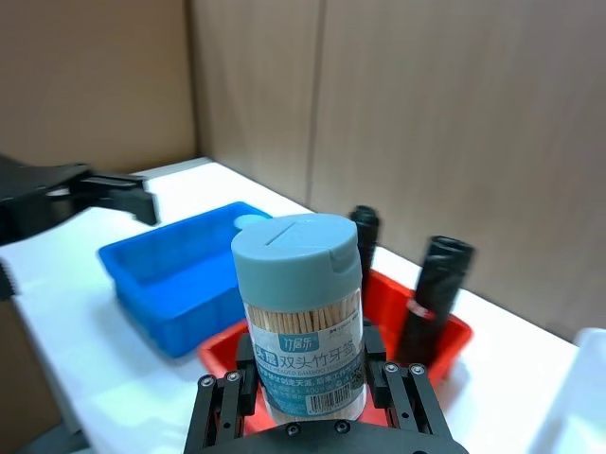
The z-distance from the camera to the spot at pixel 487,65 is 454 millimeters.
Of the spot at pixel 384,137 and the spot at pixel 566,113, the one in front from the camera's view is the spot at pixel 566,113.
The distance between the camera and the spot at pixel 327,34 comes out to 602 millimeters.
